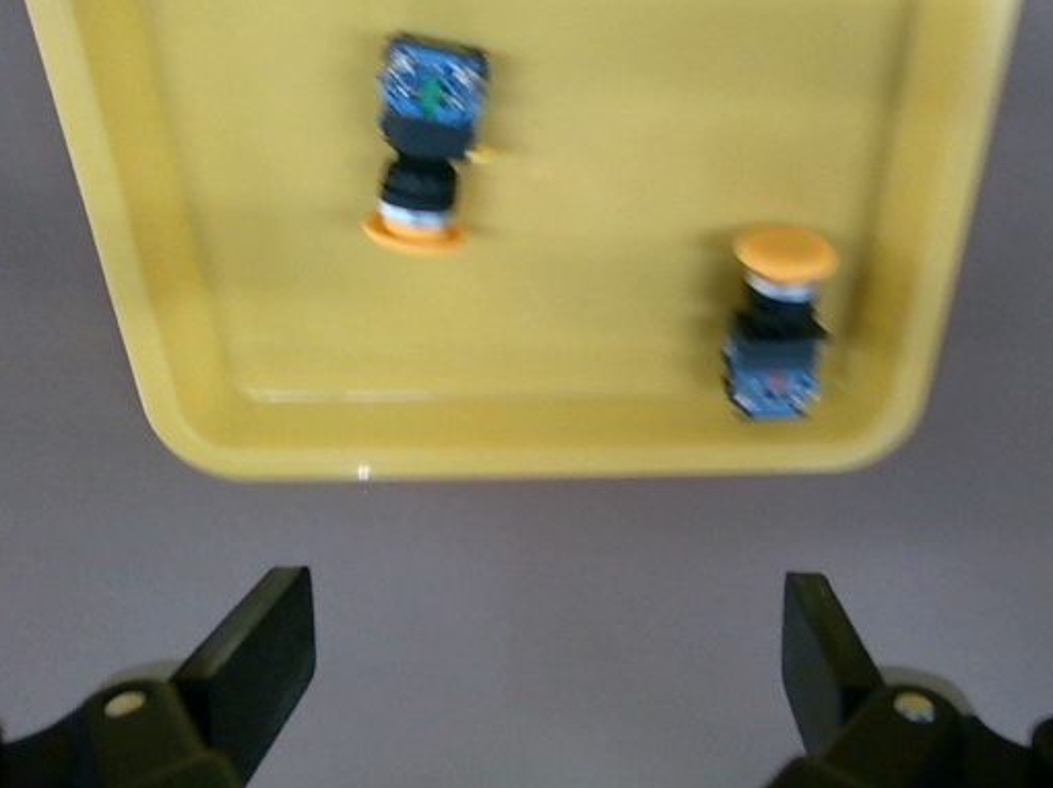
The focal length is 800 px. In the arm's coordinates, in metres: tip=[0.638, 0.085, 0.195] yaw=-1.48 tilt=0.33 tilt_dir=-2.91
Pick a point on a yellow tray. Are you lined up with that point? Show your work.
Yellow tray: at (740, 7)
Spot straight below the gripper: (557, 245)
Error right in the image ≈ 0.072 m
Error up in the image ≈ 0.095 m
Image right, in the arm's axes = (cos(yaw), sin(yaw)) = (cos(-1.48), sin(-1.48)) = (0.091, -0.996)
Image up, in the arm's axes = (-sin(yaw), cos(yaw)) = (0.996, 0.091)
Move = error right * image right + error up * image up = 0.072 * (0.091, -0.996) + 0.095 * (0.996, 0.091) = (0.101, -0.063) m
New position = tip + move = (0.638, 0.085) + (0.101, -0.063) = (0.739, 0.022) m
Distance to move = sqrt(0.101^2 + (-0.063)^2) = 0.119 m
Lined up (within 0.02 m)? 0.119 >= 0.02, so no
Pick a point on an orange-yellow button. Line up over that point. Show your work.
Orange-yellow button: at (791, 254)
Spot straight below the gripper: (557, 245)
Error right in the image ≈ 0.096 m
Error up in the image ≈ 0.001 m
Image right, in the arm's axes = (cos(yaw), sin(yaw)) = (cos(-1.48), sin(-1.48)) = (0.091, -0.996)
Image up, in the arm's axes = (-sin(yaw), cos(yaw)) = (0.996, 0.091)
Move = error right * image right + error up * image up = 0.096 * (0.091, -0.996) + 0.001 * (0.996, 0.091) = (0.010, -0.096) m
New position = tip + move = (0.638, 0.085) + (0.010, -0.096) = (0.648, -0.011) m
Distance to move = sqrt(0.010^2 + (-0.096)^2) = 0.097 m
Lined up before moving (within 0.02 m)? 0.097 >= 0.02, so no
